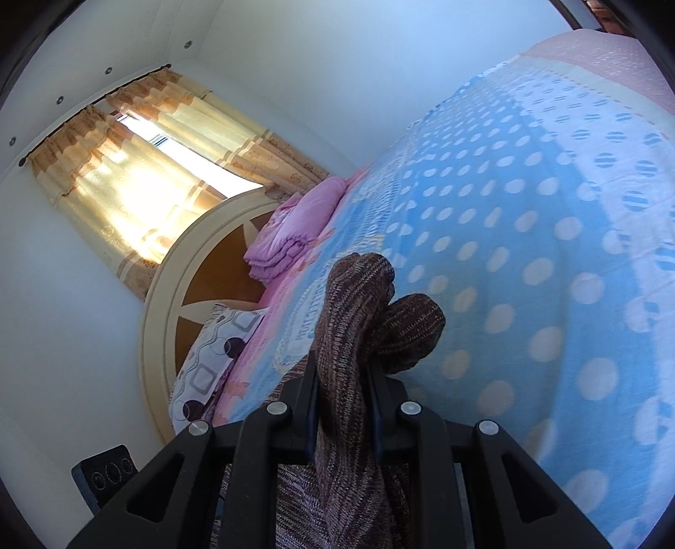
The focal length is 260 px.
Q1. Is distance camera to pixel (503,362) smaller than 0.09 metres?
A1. Nope.

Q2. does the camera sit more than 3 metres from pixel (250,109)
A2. Nope.

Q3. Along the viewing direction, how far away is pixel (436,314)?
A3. Seen from the camera, pixel (436,314) lies at a depth of 0.122 metres.

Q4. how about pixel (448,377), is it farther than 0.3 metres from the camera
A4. Nope.

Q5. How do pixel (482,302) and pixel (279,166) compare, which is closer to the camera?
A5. The nearer to the camera, of pixel (482,302) and pixel (279,166), is pixel (482,302).

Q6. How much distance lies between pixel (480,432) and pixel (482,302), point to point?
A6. The estimated distance from pixel (482,302) to pixel (480,432) is 0.177 metres.

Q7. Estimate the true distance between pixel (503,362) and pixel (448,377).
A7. Pixel (448,377) lies at a distance from pixel (503,362) of about 0.051 metres.

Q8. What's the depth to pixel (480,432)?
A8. Relative to the camera, pixel (480,432) sits at a depth of 0.062 metres.

